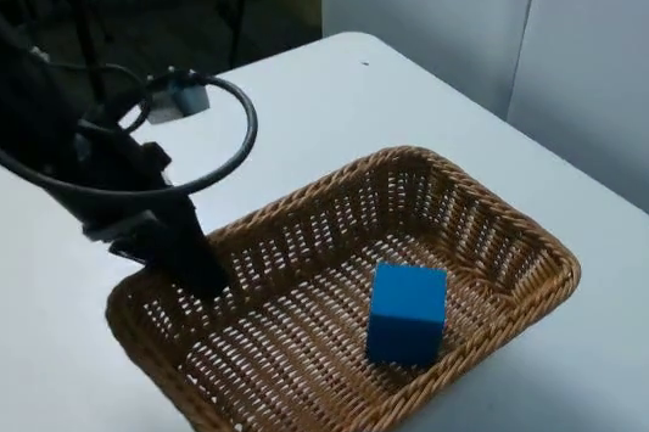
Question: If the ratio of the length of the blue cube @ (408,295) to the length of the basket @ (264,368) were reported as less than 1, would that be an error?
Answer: no

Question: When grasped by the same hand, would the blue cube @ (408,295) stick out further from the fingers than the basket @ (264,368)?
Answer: no

